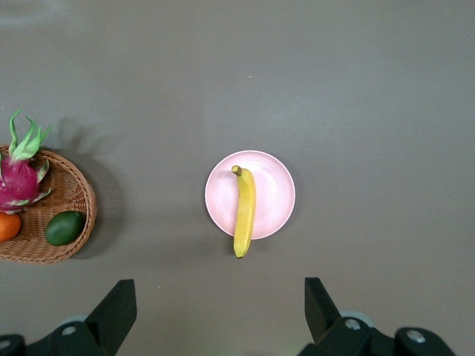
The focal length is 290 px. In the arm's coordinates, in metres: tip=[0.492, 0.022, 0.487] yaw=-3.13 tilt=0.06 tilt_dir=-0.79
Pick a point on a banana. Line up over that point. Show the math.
Banana: pixel (246, 185)
Spot straight below the gripper: (241, 193)
Offset right in the image ~ 0.012 m
Offset up in the image ~ 0.017 m
Image right, in the arm's axes = (cos(yaw), sin(yaw)) = (cos(-3.13), sin(-3.13)) = (-1.000, -0.012)
Image up, in the arm's axes = (-sin(yaw), cos(yaw)) = (0.012, -1.000)
Move = offset right * image right + offset up * image up = 0.012 * (-1.000, -0.012) + 0.017 * (0.012, -1.000) = (-0.012, -0.017) m
New position = tip + move = (0.492, 0.022) + (-0.012, -0.017) = (0.480, 0.005) m
Distance to move = sqrt((-0.012)**2 + (-0.017)**2) = 0.021 m
Already lined up (within 0.02 m)? 0.021 >= 0.02, so no
